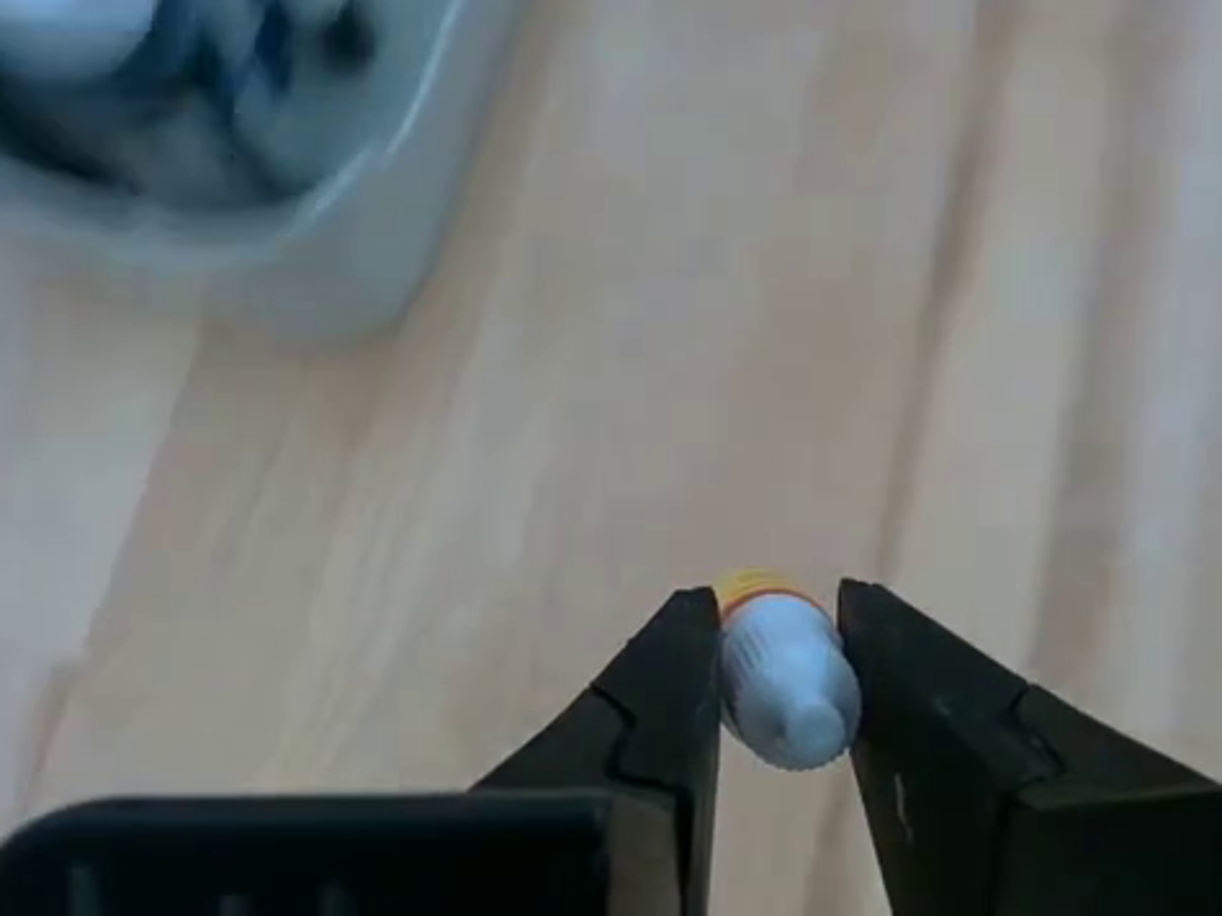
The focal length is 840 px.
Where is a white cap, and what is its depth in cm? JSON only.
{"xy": [785, 672], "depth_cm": 8.8}
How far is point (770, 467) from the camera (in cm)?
23.2
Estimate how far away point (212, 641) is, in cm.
20.5
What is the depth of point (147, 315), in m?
0.216
